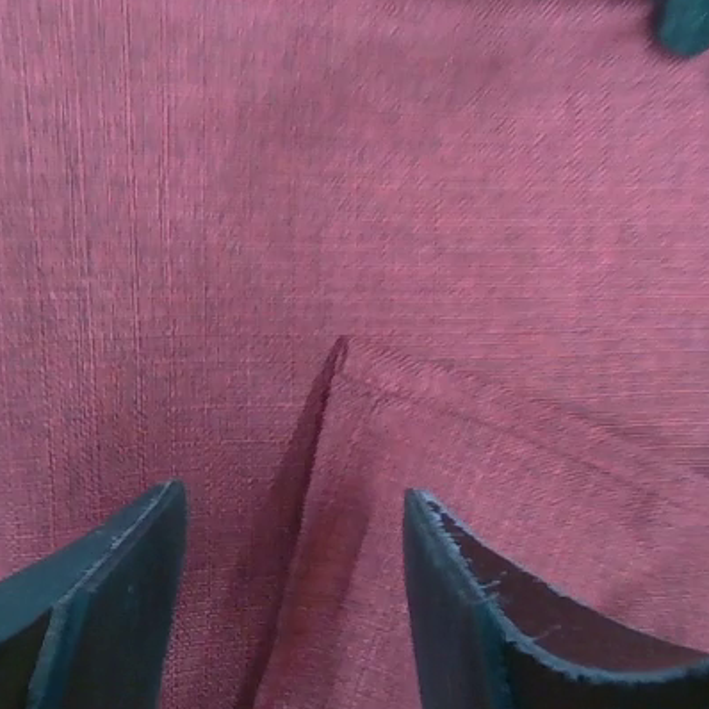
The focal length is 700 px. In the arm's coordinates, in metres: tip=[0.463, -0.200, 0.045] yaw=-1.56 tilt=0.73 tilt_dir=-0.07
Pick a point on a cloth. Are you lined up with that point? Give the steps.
Cloth: pixel (594, 257)
Going straight down, the gripper lands at: (289, 477)
Error right in the picture ~ 0.077 m
Error up in the picture ~ 0.054 m
Picture right, in the arm's axes = (cos(yaw), sin(yaw)) = (cos(-1.56), sin(-1.56)) = (0.011, -1.000)
Picture up, in the arm's axes = (-sin(yaw), cos(yaw)) = (1.000, 0.011)
Move = error right * picture right + error up * picture up = 0.077 * (0.011, -1.000) + 0.054 * (1.000, 0.011) = (0.055, -0.076) m
Target = tip + move = (0.463, -0.200) + (0.055, -0.076) = (0.518, -0.276) m
Length of the move = sqrt(0.055**2 + (-0.076)**2) = 0.094 m
Lined up (within 0.02 m)? 0.094 >= 0.02, so no
